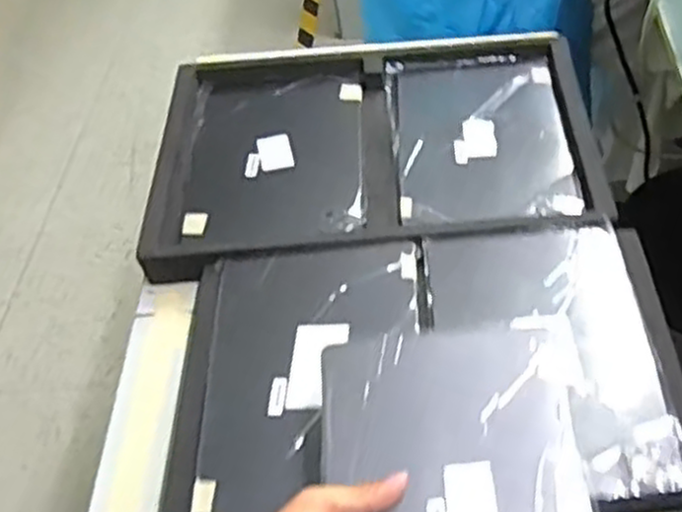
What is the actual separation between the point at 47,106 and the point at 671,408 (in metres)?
1.650

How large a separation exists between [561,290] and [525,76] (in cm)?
30.9

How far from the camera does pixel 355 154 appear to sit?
0.783 meters

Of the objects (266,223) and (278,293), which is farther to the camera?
(266,223)

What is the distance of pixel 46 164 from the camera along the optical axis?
5.683 ft

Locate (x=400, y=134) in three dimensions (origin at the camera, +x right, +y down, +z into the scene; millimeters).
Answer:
(62, -122, 787)

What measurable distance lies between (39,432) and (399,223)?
87.1 centimetres

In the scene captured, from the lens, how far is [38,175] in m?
1.723

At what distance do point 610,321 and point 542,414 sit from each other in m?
0.134

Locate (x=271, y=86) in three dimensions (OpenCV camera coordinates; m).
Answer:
(-0.071, -0.182, 0.869)

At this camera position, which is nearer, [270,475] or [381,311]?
[270,475]

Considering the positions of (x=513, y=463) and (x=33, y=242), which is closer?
(x=513, y=463)

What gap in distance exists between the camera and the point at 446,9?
1092 millimetres

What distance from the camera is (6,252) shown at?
161.5 centimetres

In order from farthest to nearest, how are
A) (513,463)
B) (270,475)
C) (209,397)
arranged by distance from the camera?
(209,397), (270,475), (513,463)

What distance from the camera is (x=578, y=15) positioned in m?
1.092

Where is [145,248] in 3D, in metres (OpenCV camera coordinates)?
(-0.170, -0.005, 0.718)

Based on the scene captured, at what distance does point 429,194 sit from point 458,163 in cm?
5.4

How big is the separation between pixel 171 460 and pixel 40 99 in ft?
4.873

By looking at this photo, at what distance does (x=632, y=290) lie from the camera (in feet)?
2.004

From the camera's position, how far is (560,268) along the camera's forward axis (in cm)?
63.5

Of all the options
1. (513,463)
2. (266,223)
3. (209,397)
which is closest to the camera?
(513,463)

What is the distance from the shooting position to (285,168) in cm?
78.5
